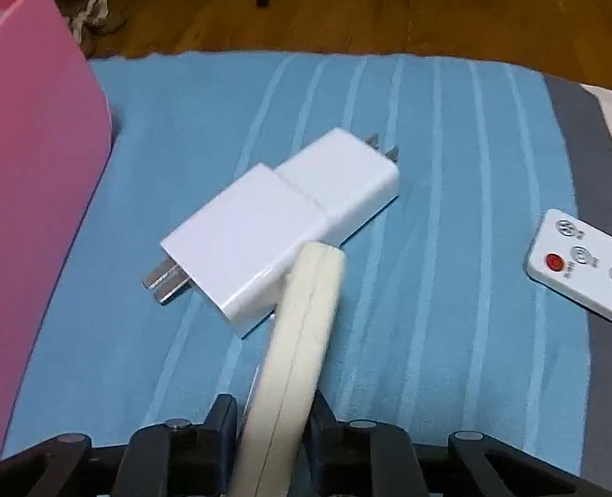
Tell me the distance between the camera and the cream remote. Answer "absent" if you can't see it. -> 0.130 m
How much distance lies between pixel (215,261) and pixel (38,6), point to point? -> 0.143 m
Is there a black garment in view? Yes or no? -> no
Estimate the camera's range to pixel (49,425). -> 0.179 m
